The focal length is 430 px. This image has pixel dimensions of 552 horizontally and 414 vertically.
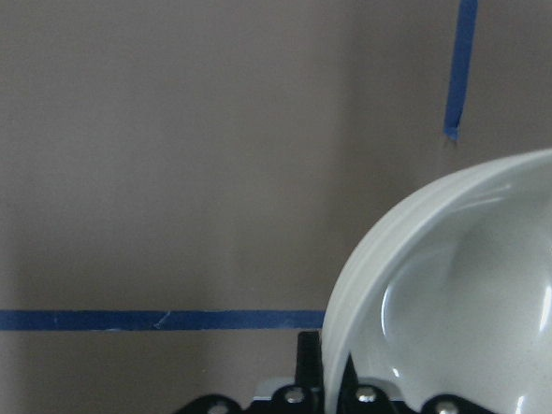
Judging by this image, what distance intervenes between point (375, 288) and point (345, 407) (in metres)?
0.04

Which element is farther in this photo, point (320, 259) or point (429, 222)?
point (320, 259)

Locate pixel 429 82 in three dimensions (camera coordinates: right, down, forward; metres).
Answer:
(0.077, -0.062, 0.215)

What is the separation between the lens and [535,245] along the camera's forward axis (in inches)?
7.72

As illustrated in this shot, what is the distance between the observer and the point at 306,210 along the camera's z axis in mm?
215

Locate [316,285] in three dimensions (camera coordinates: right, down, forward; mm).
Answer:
(21, 40, 221)

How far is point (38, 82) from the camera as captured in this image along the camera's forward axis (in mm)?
189

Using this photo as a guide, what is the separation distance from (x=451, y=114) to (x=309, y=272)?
0.355 feet

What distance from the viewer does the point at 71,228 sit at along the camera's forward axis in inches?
7.88

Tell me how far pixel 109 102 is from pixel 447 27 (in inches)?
6.50

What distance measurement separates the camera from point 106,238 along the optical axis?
7.99 inches

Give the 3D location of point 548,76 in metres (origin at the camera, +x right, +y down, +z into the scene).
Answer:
(0.143, -0.069, 0.224)

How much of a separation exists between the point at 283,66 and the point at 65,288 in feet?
0.47

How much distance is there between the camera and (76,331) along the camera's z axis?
0.21 meters

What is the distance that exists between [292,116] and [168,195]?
69 mm

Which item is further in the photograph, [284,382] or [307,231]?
[307,231]

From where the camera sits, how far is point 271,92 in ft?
0.67

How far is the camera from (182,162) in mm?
203

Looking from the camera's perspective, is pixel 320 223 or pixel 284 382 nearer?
pixel 284 382

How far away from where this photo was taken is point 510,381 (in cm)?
20.1

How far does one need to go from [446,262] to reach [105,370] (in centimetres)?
17.3
